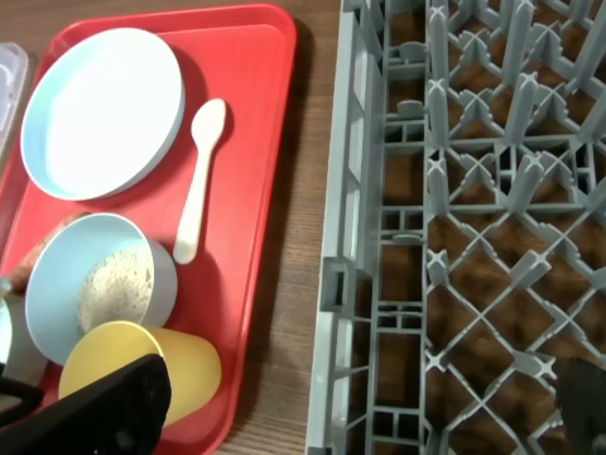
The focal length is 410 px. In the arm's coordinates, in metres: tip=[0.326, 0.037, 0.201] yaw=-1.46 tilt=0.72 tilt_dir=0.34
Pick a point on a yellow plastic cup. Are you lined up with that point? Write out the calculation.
Yellow plastic cup: pixel (119, 341)
Spot straight below the gripper: (418, 354)
Offset right in the picture ≈ -0.195 m
Offset up in the picture ≈ 0.005 m
Picture right, in the arm's axes = (cos(yaw), sin(yaw)) = (cos(-1.46), sin(-1.46)) = (0.111, -0.994)
Picture up, in the arm's axes = (-sin(yaw), cos(yaw)) = (0.994, 0.111)
Move = offset right × picture right + offset up × picture up = -0.195 × (0.111, -0.994) + 0.005 × (0.994, 0.111) = (-0.017, 0.194) m
Goal = tip + move = (0.326, 0.037) + (-0.017, 0.194) = (0.309, 0.231) m
Length of the move = √((-0.017)² + 0.194²) = 0.195 m
Lined up (within 0.02 m)? 0.195 ≥ 0.02, so no
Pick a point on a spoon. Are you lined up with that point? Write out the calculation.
Spoon: pixel (208, 120)
Spot straight below the gripper: (418, 354)
Offset right in the picture ≈ -0.190 m
Offset up in the picture ≈ 0.203 m
Picture right, in the arm's axes = (cos(yaw), sin(yaw)) = (cos(-1.46), sin(-1.46)) = (0.111, -0.994)
Picture up, in the arm's axes = (-sin(yaw), cos(yaw)) = (0.994, 0.111)
Move = offset right × picture right + offset up × picture up = -0.190 × (0.111, -0.994) + 0.203 × (0.994, 0.111) = (0.181, 0.211) m
Goal = tip + move = (0.326, 0.037) + (0.181, 0.211) = (0.507, 0.248) m
Length of the move = √(0.181² + 0.211²) = 0.278 m
Lined up (within 0.02 m)? 0.278 ≥ 0.02, so no
